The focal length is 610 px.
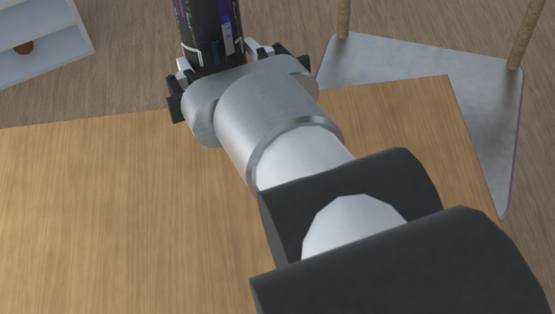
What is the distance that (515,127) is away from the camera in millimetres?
1239

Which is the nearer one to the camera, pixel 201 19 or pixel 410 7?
pixel 201 19

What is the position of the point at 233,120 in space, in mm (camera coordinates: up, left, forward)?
(24, 29, 408)

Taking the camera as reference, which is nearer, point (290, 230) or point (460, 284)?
point (460, 284)

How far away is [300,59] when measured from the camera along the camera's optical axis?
48.2 centimetres

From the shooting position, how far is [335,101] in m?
0.951

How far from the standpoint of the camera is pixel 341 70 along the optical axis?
1.348 meters

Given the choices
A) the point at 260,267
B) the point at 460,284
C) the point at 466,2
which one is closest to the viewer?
the point at 460,284

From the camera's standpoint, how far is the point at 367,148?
899mm

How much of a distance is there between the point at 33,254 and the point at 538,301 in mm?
766

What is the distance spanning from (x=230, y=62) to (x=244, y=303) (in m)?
0.379

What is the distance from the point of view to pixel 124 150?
91.9 cm

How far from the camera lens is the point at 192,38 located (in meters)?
0.490

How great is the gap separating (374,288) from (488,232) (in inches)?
1.81

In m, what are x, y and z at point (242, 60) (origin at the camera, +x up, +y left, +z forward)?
(0.082, 0.030, 0.517)

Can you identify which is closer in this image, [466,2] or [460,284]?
[460,284]

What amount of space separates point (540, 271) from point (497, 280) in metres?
1.499

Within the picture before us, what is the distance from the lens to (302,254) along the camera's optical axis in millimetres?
304

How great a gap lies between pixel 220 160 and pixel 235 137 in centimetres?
50.1

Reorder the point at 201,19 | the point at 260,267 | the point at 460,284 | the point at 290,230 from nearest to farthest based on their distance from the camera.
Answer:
1. the point at 460,284
2. the point at 290,230
3. the point at 201,19
4. the point at 260,267

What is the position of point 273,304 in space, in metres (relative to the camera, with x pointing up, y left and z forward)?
(-0.049, 0.001, 0.200)

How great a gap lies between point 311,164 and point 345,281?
15.7 centimetres

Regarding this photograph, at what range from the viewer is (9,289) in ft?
2.639
